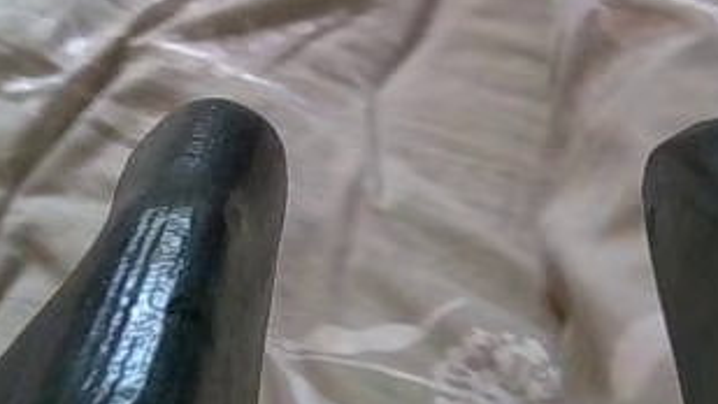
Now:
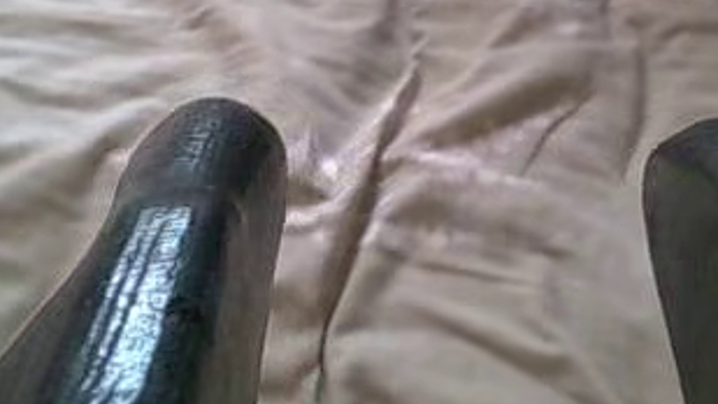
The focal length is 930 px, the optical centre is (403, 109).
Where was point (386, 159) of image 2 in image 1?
[135, 44]
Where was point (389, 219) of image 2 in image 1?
[113, 98]
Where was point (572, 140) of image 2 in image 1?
[331, 48]
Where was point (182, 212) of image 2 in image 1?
on the gripper
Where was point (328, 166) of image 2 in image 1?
[76, 45]
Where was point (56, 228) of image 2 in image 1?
out of view
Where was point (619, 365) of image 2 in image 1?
[282, 257]
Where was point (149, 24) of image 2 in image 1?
out of view
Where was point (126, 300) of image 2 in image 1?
on the gripper
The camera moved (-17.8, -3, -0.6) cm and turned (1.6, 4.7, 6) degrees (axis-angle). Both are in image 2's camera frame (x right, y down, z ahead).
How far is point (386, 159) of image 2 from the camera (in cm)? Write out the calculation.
Same point in image 1: (135, 44)
Lens distortion: small
Corrected for the turn = (135, 44) rotated by (-1.6, -4.7, -6) degrees = (47, 102)
Shift in x = 47 − 386 = -339 px
Pixels from centre = 47 − 403 = -356 px
Depth = (focal length × move right − pixels from centre × move ahead) ÷ shift = (930 × (-17.8) − (-356) × (-0.6)) ÷ (-339) = (-16554 − 213.6) ÷ (-339) = -16767.6 ÷ (-339) = 49.5 cm
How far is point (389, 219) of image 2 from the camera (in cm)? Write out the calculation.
Same point in image 1: (113, 98)
Lens distortion: small
Corrected for the turn = (113, 98) rotated by (-1.6, -4.7, -6) degrees = (29, 159)
Shift in x = 29 − 389 = -360 px
Pixels from centre = 29 − 403 = -374 px
Depth = (focal length × move right − pixels from centre × move ahead) ÷ shift = (930 × (-17.8) − (-374) × (-0.6)) ÷ (-360) = (-16554 − 224.4) ÷ (-360) = -16778.4 ÷ (-360) = 46.6 cm
